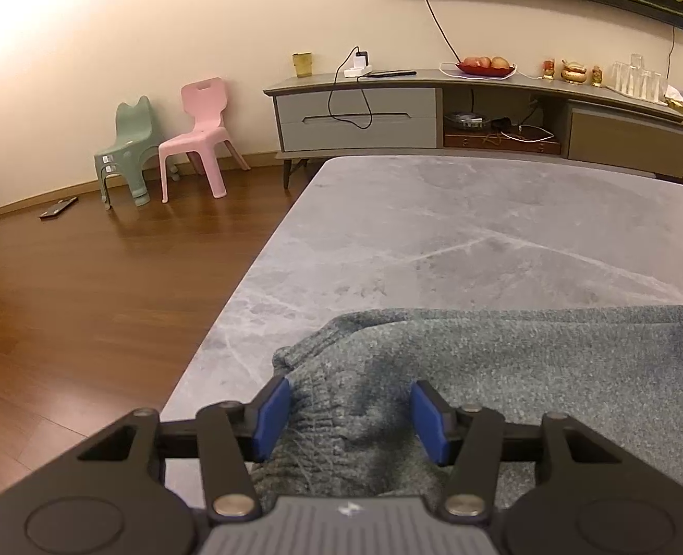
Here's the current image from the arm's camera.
How far is the grey knit sweater at (531, 364) away from the green chair at (127, 150)? Reply in plain English. Answer: Roughly 6.5 feet in a straight line.
How far would I have to move to get from the fruit plate at (487, 71) to the long low cabinet at (505, 108) in a straight line? Reply in plain English. Answer: Close to 0.6 feet.
Could you estimate how far the grey marble table at (479, 218) is from the camera? Reply in plain English. Answer: The depth is 1.0 feet.
Quick one: the green chair at (127, 150) nearer the lens than the long low cabinet at (505, 108)? Reply YES or NO. Answer: NO.
what depth is the spot at pixel (620, 41) at
Reply in plain English. Answer: Estimated at 3.6 feet.
In this picture, how far from the camera is the fruit plate at (487, 71)? Reply in plain English. Answer: It's 4.1 feet away.
How far from the camera would you say the pink chair at (200, 134) is? Reply in plain English. Answer: Estimated at 5.2 feet.
Say the depth of the grey knit sweater at (531, 364). Reply in plain English. Answer: Its depth is about 0.5 feet.
